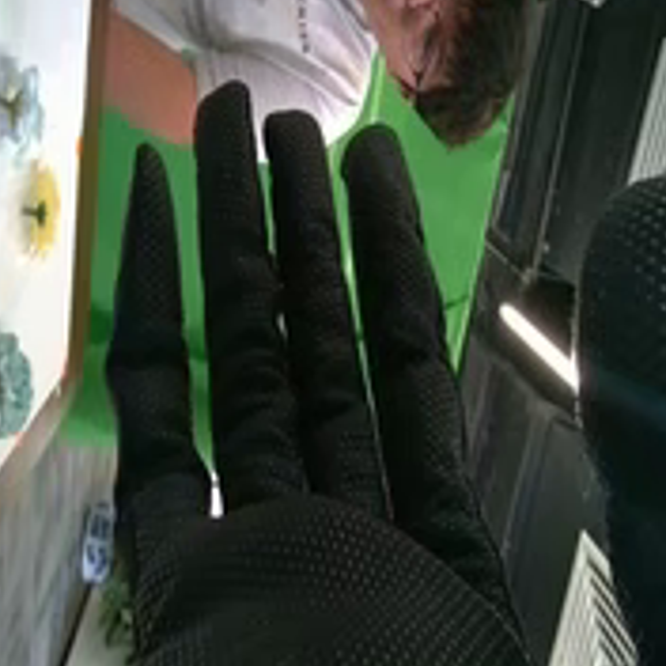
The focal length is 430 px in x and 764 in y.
What distance is there between the spot at pixel (569, 573) and the spot at pixel (54, 361)? Answer in metres. Reply in plain English.
Answer: Around 2.25 metres, point to point.
Estimate the distance from the camera to the spot at pixel (652, 100). Answer in metres. Reply in plain English.
Answer: I'd estimate 1.92 metres.
Which is the more faraway one, the spot at pixel (569, 573) or the spot at pixel (558, 266)? Reply in plain English.
Answer: That would be the spot at pixel (558, 266).
Which lies at the greater depth: the spot at pixel (81, 550) or the spot at pixel (660, 138)? Reply in plain English.
Answer: The spot at pixel (81, 550), by depth.
Roughly how far is the spot at pixel (558, 266) from the spot at pixel (81, 550) in the actual scene? Answer in metres. Reply in plain English.
Answer: Around 2.78 metres.
